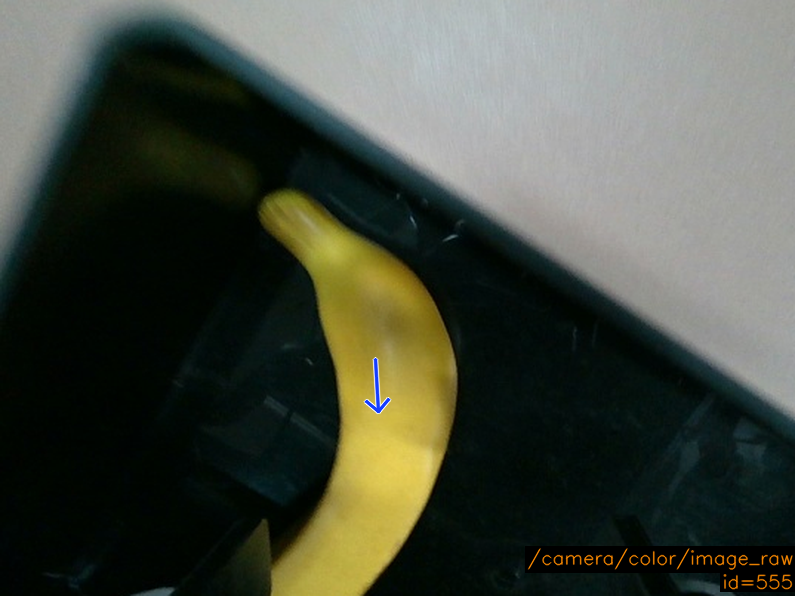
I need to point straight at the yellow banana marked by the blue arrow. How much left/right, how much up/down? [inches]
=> 0.8 inches to the left, then 1.1 inches up
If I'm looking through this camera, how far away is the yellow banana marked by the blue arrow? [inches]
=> 7.1 inches
